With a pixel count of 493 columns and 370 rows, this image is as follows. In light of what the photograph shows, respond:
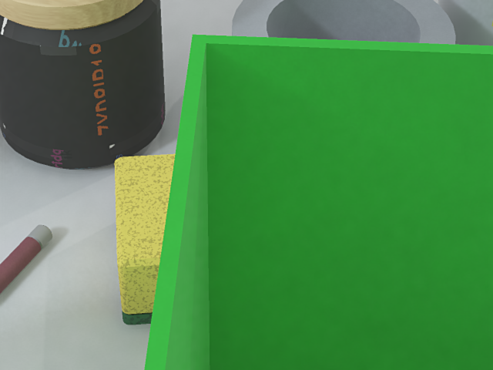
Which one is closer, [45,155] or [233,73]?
[233,73]

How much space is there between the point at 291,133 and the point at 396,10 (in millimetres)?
245

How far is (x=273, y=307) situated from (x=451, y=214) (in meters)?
0.07

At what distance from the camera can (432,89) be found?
0.30 metres

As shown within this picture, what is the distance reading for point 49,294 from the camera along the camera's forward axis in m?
0.45

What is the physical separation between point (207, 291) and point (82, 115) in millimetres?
155

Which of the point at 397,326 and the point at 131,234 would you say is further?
the point at 131,234

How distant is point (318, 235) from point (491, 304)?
0.07 m

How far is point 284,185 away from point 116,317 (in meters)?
0.14

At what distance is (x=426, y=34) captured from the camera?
513 mm

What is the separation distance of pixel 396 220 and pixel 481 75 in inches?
2.38

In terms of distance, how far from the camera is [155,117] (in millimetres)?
509

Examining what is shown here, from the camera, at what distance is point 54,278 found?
45.4cm

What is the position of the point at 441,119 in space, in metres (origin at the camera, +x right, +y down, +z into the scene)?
(0.057, -0.019, 0.306)

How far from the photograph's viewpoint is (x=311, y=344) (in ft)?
1.24

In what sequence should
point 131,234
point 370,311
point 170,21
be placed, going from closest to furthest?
point 370,311
point 131,234
point 170,21

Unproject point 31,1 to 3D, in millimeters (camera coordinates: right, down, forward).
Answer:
(-91, -78, 443)

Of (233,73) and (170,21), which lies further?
(170,21)

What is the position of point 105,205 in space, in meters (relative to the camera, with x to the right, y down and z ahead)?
(-0.066, 0.010, 0.489)

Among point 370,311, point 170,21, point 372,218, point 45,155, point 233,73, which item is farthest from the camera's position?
point 170,21

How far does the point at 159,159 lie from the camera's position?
17.92 inches

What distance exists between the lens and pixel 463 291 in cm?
35.5

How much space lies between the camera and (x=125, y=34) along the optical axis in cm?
46.0
